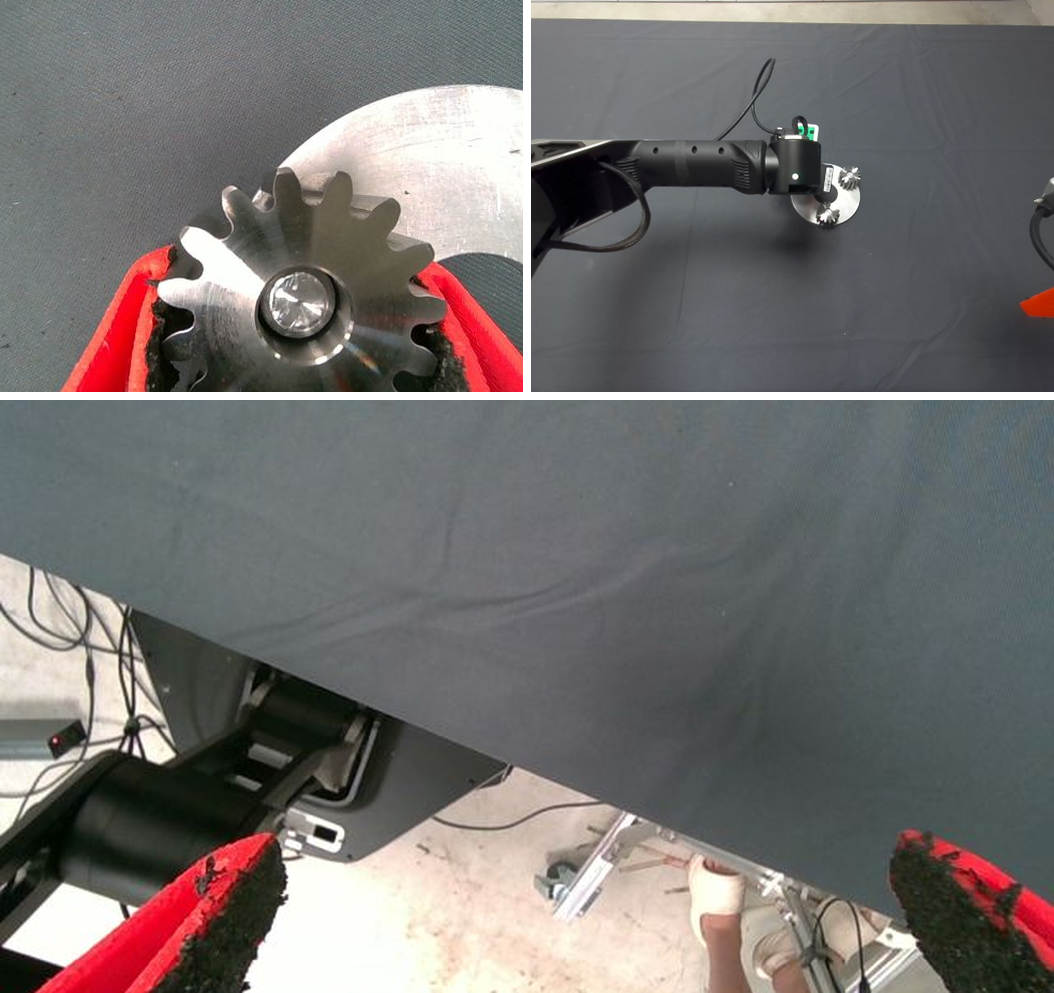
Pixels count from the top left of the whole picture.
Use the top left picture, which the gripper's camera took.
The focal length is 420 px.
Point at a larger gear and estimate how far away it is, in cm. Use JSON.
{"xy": [308, 290], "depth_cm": 7.1}
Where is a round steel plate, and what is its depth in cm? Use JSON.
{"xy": [454, 177], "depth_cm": 10.9}
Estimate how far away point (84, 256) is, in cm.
11.2
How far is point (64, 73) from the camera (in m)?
0.114
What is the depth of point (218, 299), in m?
0.071
